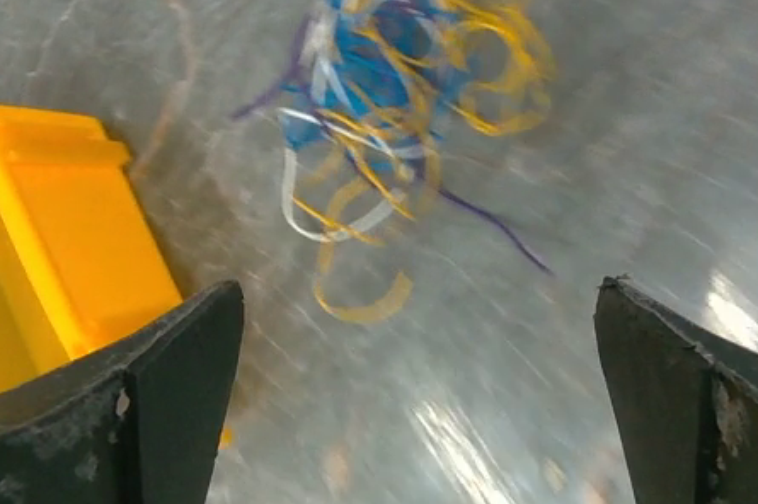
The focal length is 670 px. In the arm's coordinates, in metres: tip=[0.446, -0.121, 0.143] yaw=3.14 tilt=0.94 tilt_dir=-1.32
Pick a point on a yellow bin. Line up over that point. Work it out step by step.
Yellow bin: at (22, 256)
Where the gripper would land: (519, 267)
Gap right in the picture ≈ -0.172 m
Gap up in the picture ≈ 0.008 m
Picture right, in the arm's axes = (cos(yaw), sin(yaw)) = (cos(3.14), sin(3.14)) = (-1.000, 0.002)
Picture up, in the arm's axes = (-sin(yaw), cos(yaw)) = (-0.002, -1.000)
Move = gap right * picture right + gap up * picture up = -0.172 * (-1.000, 0.002) + 0.008 * (-0.002, -1.000) = (0.172, -0.008) m
Goal = tip + move = (0.446, -0.121) + (0.172, -0.008) = (0.618, -0.129) m
Length of the move = sqrt(0.172^2 + (-0.008)^2) = 0.172 m
Lined up before moving (within 0.02 m)? 0.172 >= 0.02, so no
